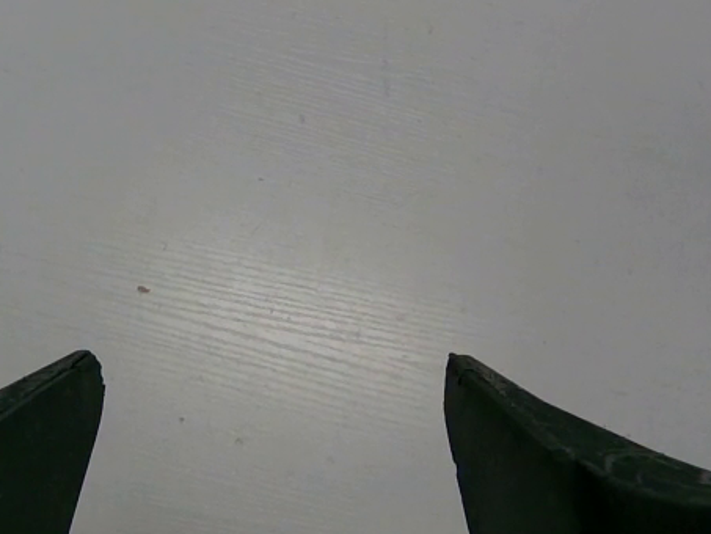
Point (294, 335) lies at roughly 36.7 cm from the camera.
Along the camera's viewing axis, point (27, 25) is 38.8 cm out.
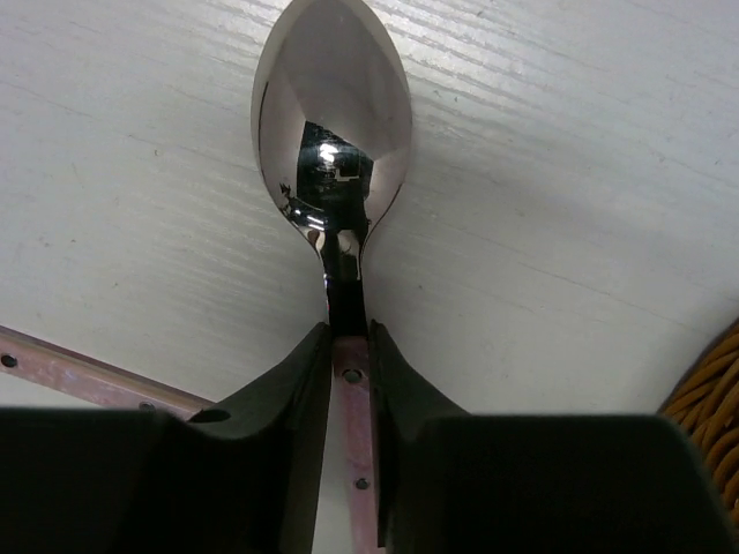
Point (263, 342) lies at roughly 15.1 cm from the camera.
Along the camera's viewing axis, point (110, 509) is 3.0 cm out.
